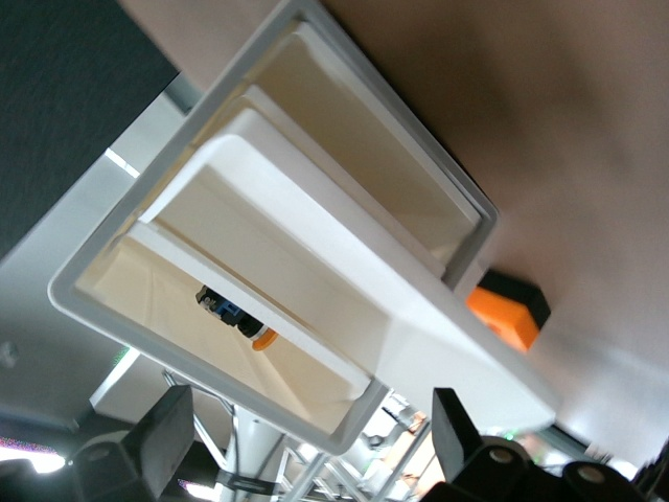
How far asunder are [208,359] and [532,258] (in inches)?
13.75

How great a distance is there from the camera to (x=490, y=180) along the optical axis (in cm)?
37.5

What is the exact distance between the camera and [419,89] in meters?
0.333

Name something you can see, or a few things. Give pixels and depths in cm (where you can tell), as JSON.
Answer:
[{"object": "small orange box", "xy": [509, 309], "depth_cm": 50.6}, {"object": "drawer", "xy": [314, 267]}]

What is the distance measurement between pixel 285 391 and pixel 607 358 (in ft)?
1.426

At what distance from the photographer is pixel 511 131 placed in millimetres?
305

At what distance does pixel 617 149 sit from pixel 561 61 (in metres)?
0.070

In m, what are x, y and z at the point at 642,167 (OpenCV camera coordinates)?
(0.194, -0.056, 0.255)

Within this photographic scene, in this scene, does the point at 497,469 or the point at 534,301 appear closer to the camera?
the point at 497,469

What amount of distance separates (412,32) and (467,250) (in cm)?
21.1

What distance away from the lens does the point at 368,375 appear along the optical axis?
0.392m

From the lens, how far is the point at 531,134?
293 millimetres

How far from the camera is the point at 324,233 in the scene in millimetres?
206

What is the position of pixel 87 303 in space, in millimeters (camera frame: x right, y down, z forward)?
(-173, 33, 277)

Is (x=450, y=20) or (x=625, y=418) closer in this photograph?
(x=450, y=20)

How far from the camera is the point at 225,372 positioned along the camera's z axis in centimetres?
33.8

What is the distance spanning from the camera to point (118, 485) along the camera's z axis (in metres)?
0.086

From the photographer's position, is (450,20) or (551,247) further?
(551,247)
